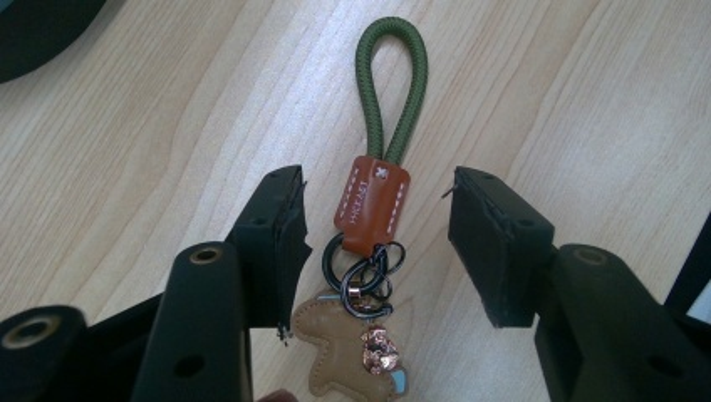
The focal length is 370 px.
The distance from the camera to the keychain is 6.0 in.
The object referred to as the brown leather tag seen at <369, 210> is roughly 1.5 in long.
The width across the brown leather tag seen at <369, 210> works out to 1.0 in.
